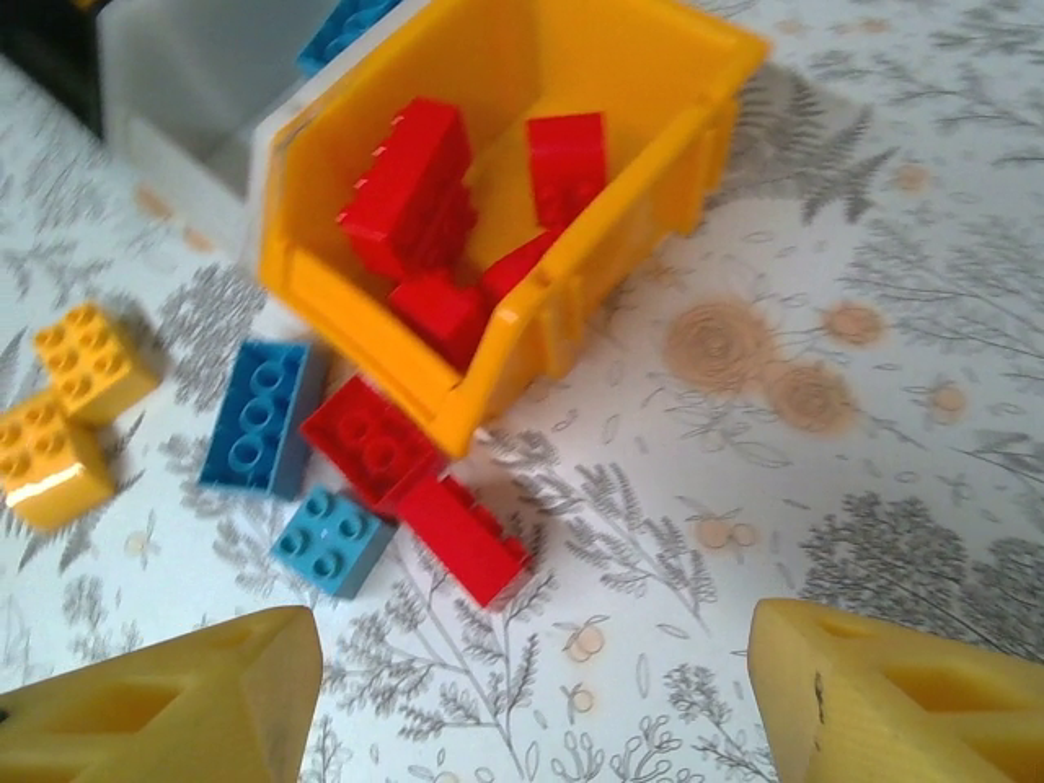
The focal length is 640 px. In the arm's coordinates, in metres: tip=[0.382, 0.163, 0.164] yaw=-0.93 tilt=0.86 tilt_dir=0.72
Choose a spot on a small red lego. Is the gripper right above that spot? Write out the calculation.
Small red lego: at (459, 529)
Going straight down, the gripper lands at: (571, 656)
Offset right in the picture ≈ -0.036 m
Offset up in the picture ≈ 0.041 m
Picture right, in the arm's axes = (cos(yaw), sin(yaw)) = (cos(-0.93), sin(-0.93)) = (0.598, -0.802)
Picture up, in the arm's axes = (-sin(yaw), cos(yaw)) = (0.802, 0.598)
Move = offset right × picture right + offset up × picture up = -0.036 × (0.598, -0.802) + 0.041 × (0.802, 0.598) = (0.011, 0.053) m
Goal = tip + move = (0.382, 0.163) + (0.011, 0.053) = (0.393, 0.216) m
Length of the move = √(0.011² + 0.053²) = 0.054 m
Lined up (within 0.02 m)? 0.054 ≥ 0.02, so no
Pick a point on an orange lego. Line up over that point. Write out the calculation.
Orange lego: at (100, 376)
Going straight down, the gripper lands at: (571, 656)
Offset right in the picture ≈ -0.198 m
Offset up in the picture ≈ 0.114 m
Picture right, in the arm's axes = (cos(yaw), sin(yaw)) = (cos(-0.93), sin(-0.93)) = (0.598, -0.802)
Picture up, in the arm's axes = (-sin(yaw), cos(yaw)) = (0.802, 0.598)
Move = offset right × picture right + offset up × picture up = -0.198 × (0.598, -0.802) + 0.114 × (0.802, 0.598) = (-0.027, 0.227) m
Goal = tip + move = (0.382, 0.163) + (-0.027, 0.227) = (0.355, 0.390) m
Length of the move = √((-0.027)² + 0.227²) = 0.229 m
Lined up before moving (within 0.02 m)? 0.229 ≥ 0.02, so no
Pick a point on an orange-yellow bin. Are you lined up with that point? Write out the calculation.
Orange-yellow bin: at (661, 66)
Going straight down, the gripper lands at: (571, 656)
Offset right in the picture ≈ 0.047 m
Offset up in the picture ≈ 0.212 m
Picture right, in the arm's axes = (cos(yaw), sin(yaw)) = (cos(-0.93), sin(-0.93)) = (0.598, -0.802)
Picture up, in the arm's axes = (-sin(yaw), cos(yaw)) = (0.802, 0.598)
Move = offset right × picture right + offset up × picture up = 0.047 × (0.598, -0.802) + 0.212 × (0.802, 0.598) = (0.198, 0.089) m
Goal = tip + move = (0.382, 0.163) + (0.198, 0.089) = (0.580, 0.252) m
Length of the move = √(0.198² + 0.089²) = 0.217 m
Lined up (within 0.02 m)? 0.217 ≥ 0.02, so no
